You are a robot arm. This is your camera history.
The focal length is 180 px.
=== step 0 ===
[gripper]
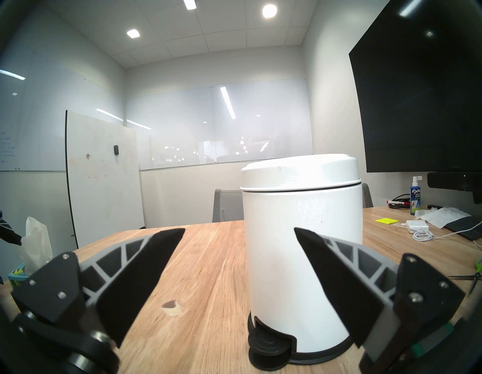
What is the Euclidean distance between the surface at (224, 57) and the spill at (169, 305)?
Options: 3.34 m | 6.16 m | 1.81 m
3.34 m
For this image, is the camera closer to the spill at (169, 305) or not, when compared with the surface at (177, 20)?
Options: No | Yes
Yes
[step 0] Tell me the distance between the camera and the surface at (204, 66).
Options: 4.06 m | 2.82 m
2.82 m
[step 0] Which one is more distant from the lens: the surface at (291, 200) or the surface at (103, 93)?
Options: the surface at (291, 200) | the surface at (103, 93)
the surface at (103, 93)
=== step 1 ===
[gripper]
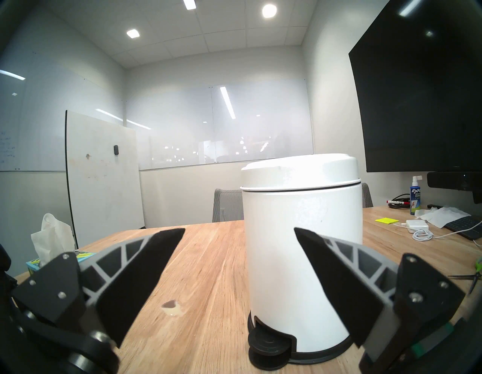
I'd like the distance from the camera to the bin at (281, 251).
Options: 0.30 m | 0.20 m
0.20 m
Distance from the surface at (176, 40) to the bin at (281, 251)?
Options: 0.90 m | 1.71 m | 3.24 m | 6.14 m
3.24 m
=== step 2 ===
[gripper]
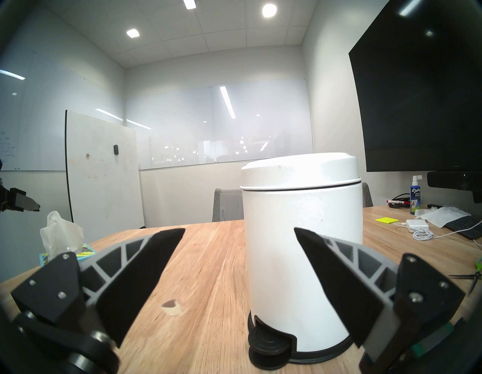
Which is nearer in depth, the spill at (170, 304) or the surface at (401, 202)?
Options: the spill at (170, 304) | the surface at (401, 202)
the spill at (170, 304)
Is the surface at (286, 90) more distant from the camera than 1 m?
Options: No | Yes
Yes
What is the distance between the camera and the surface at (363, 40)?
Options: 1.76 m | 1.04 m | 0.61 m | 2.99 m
1.04 m
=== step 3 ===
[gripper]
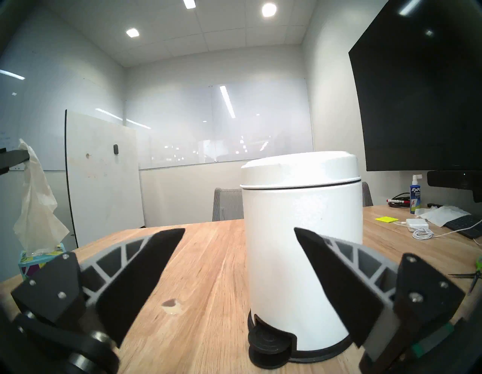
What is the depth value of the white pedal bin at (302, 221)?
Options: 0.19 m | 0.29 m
0.19 m
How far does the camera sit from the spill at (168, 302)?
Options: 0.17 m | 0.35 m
0.35 m
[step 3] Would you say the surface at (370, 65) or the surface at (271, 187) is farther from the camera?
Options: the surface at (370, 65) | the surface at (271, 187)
the surface at (370, 65)
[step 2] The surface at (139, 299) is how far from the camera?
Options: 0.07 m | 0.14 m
0.07 m
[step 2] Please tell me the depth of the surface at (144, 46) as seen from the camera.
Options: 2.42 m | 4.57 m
2.42 m
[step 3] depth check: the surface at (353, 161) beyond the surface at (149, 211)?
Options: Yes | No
No
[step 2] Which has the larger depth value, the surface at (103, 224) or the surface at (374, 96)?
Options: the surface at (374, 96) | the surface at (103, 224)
the surface at (103, 224)
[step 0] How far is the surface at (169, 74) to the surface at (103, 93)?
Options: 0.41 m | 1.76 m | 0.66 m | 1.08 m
1.08 m
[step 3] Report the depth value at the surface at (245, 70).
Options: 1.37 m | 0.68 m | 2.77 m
2.77 m
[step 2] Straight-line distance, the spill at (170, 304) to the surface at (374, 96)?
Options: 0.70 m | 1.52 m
1.52 m
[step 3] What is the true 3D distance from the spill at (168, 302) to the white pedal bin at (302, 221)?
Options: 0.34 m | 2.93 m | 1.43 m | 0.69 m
0.34 m
